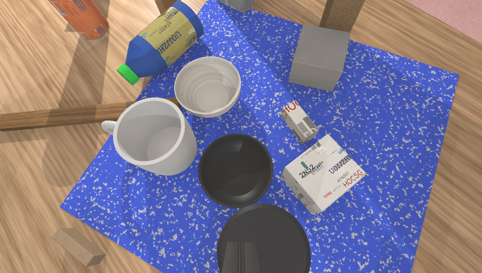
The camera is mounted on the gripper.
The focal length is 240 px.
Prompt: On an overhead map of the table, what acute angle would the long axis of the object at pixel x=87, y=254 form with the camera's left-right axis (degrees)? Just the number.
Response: 31

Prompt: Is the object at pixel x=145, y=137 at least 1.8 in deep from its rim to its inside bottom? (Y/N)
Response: Y

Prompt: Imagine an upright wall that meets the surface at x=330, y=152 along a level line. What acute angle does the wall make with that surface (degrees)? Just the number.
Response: 90

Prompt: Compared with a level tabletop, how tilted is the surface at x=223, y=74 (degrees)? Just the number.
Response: 55

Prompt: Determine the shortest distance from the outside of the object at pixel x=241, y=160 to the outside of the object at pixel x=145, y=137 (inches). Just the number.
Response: 0.6

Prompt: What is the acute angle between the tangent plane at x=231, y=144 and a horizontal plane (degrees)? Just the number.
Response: 44

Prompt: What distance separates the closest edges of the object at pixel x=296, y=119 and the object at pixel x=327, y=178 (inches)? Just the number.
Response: 0.6

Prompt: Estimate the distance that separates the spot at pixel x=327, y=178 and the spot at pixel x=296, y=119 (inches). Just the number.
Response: 3.5

